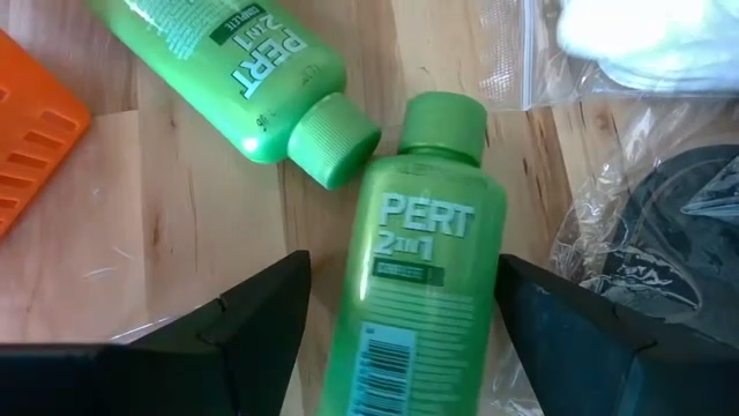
Figure out the distance from the fingertips to the bottle marked PERT at pixel (422, 277).
Estimated at 3.2 cm.
